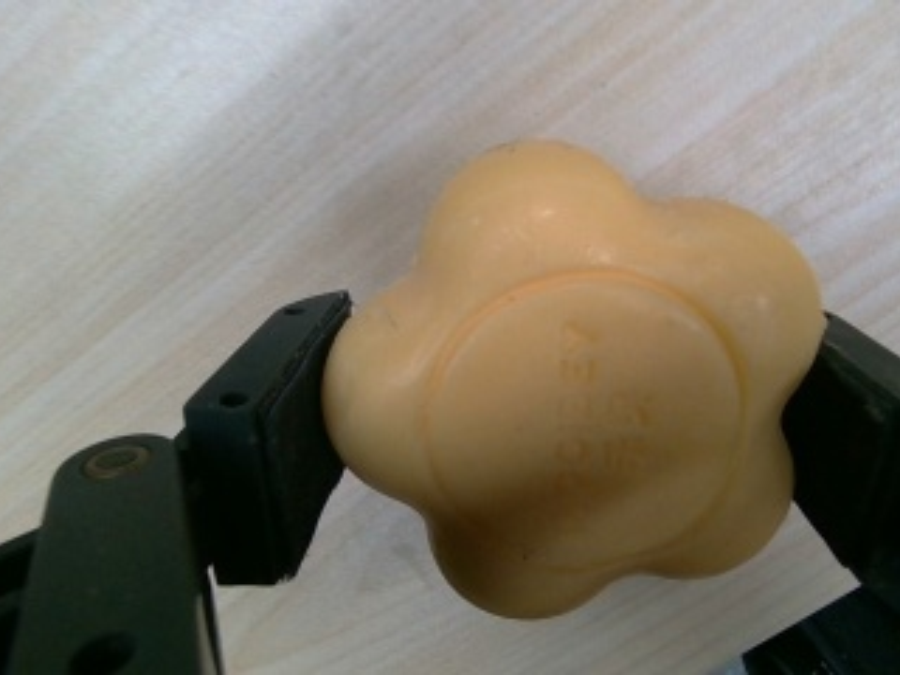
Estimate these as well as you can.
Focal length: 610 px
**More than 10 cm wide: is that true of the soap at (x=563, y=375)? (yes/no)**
No.

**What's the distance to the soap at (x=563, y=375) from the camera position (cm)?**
About 7.3 cm.

